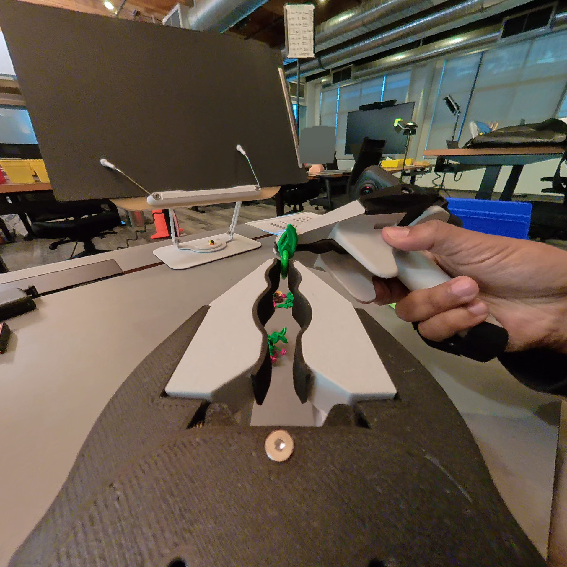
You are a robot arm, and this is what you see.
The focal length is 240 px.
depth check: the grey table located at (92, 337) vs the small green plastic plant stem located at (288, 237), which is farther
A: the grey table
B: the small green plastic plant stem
A: the grey table
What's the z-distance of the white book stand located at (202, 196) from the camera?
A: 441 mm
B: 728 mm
A: 441 mm
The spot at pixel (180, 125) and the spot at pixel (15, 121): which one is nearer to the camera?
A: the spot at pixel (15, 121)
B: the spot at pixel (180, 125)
B: the spot at pixel (180, 125)
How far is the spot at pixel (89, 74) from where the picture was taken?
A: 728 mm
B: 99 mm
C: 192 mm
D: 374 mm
D: 374 mm
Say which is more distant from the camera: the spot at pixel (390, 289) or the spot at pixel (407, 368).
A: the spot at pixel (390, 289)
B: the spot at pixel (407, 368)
A: the spot at pixel (390, 289)
